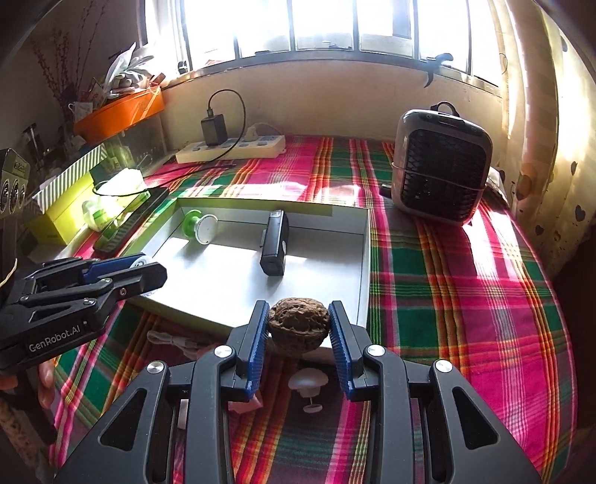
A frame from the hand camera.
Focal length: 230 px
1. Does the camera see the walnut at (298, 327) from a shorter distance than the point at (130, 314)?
yep
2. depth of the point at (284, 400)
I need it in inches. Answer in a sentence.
In this image, the depth of the point at (284, 400) is roughly 5.2 in.
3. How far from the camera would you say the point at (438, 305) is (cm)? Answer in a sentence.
The point at (438, 305) has a depth from the camera of 17.1 cm.
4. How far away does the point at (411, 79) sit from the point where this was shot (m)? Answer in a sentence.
The depth of the point at (411, 79) is 0.344 m.
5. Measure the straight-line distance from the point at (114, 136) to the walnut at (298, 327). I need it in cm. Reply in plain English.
Straight-line distance, the point at (114, 136) to the walnut at (298, 327): 57.9 cm.
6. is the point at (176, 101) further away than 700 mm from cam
nope
